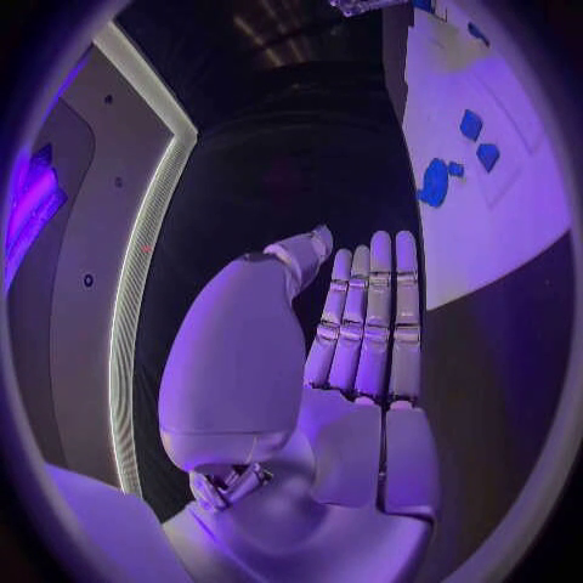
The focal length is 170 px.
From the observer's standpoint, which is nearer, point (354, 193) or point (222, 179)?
point (354, 193)

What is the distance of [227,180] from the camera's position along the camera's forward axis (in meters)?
0.998

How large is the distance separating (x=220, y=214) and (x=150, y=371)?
1140 millimetres

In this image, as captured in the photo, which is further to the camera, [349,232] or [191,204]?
[191,204]

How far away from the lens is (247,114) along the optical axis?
3.677ft

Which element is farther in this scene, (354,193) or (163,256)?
(163,256)

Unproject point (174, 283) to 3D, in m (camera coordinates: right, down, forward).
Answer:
(-0.850, -0.041, 1.002)

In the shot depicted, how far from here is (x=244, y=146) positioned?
102.1 centimetres

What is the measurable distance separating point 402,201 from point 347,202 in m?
0.260

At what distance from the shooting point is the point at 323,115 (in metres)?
0.861

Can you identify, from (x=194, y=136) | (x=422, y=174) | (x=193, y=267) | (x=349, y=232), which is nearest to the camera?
(x=422, y=174)

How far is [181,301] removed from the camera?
0.949m

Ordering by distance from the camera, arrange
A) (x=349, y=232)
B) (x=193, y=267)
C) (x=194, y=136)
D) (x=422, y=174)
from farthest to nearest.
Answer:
1. (x=194, y=136)
2. (x=193, y=267)
3. (x=349, y=232)
4. (x=422, y=174)

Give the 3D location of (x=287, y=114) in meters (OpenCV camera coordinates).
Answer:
(-0.042, -1.050, 0.962)

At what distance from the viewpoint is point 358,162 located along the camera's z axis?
73.0 centimetres

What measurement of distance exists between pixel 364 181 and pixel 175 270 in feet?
4.242

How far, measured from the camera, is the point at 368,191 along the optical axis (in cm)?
68.9

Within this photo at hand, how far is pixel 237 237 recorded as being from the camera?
873 millimetres

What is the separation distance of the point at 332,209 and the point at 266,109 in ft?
3.393

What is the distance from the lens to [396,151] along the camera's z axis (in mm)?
666

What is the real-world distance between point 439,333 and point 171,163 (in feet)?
6.689

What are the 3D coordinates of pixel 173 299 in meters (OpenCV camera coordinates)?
(-0.846, 0.049, 0.983)

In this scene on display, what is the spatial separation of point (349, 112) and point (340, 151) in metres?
0.342
